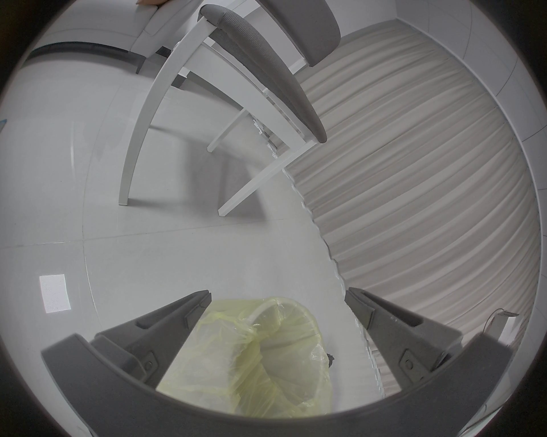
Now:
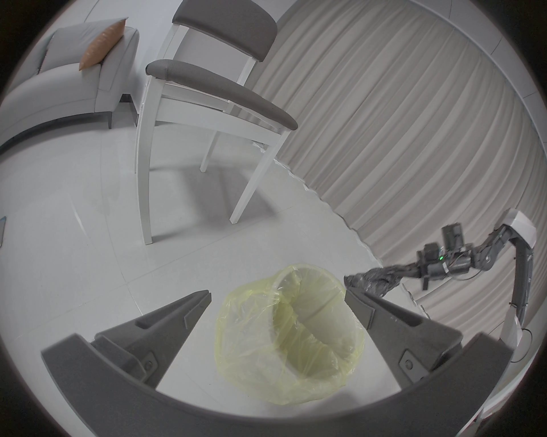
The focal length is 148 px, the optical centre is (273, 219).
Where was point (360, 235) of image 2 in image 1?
[339, 267]
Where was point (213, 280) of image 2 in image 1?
[179, 269]
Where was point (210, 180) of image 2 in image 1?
[213, 163]
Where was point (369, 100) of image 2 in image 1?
[392, 145]
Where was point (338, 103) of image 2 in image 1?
[362, 137]
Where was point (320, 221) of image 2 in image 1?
[306, 243]
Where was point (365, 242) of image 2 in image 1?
[341, 276]
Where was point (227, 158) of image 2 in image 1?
[238, 147]
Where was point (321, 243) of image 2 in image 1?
[301, 265]
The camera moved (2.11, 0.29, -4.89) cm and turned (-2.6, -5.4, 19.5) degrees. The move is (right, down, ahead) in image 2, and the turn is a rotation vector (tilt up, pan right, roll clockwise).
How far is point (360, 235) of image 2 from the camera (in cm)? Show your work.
Match in image 1: (339, 267)
Lens distortion: too large to triangulate
Depth by eye ≈ 132.6 cm
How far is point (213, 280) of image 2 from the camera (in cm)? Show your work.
Match in image 1: (179, 269)
Lens distortion: too large to triangulate
Depth by eye ≈ 41.2 cm
